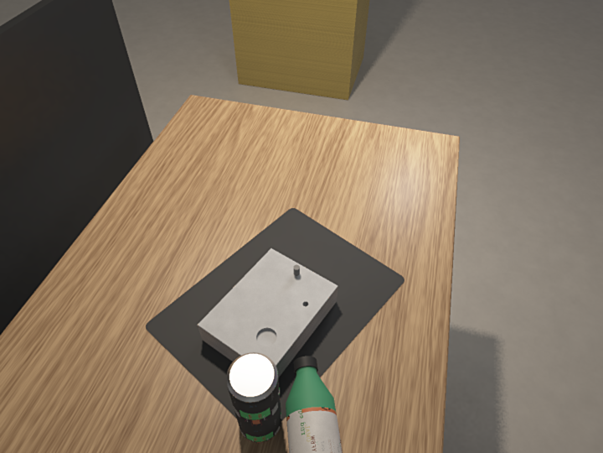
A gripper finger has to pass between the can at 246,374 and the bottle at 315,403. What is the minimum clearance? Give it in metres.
0.006

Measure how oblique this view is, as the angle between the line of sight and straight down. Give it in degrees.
42

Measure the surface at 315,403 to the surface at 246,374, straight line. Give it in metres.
0.104

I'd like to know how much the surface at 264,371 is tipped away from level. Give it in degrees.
0

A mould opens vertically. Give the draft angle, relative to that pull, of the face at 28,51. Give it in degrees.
0

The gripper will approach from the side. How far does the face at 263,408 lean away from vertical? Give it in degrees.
0

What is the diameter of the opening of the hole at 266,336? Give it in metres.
0.027

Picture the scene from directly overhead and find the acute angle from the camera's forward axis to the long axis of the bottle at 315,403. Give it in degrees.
6

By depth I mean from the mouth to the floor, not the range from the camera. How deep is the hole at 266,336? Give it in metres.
0.005

